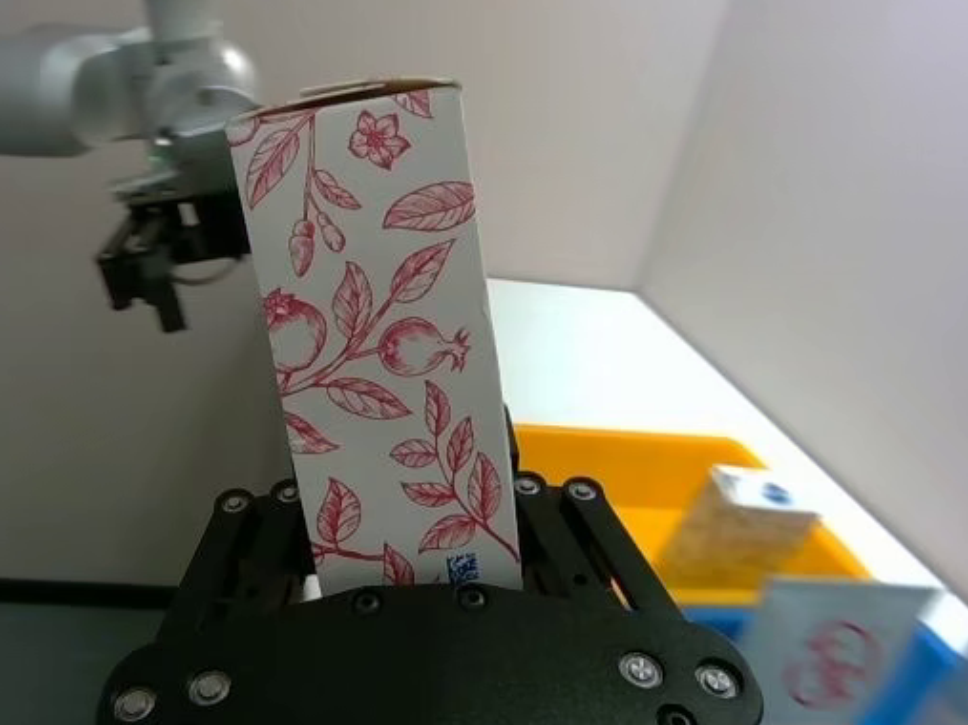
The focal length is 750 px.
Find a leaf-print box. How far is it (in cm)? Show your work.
Pixel: (352, 174)
Edge pixels: (273, 358), (490, 328)
Size in pixels = √((490 - 273)² + (358 - 328)²) = 219 px
Actual size ≈ 3.9 cm
Depth = focal length · actual size / size in pixels = 750 · 3.9 / 219 = 13.4 cm
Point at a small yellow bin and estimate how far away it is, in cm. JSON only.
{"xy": [653, 474], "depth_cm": 56.0}
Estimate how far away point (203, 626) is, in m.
0.127
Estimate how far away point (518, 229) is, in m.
1.009
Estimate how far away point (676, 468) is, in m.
0.559
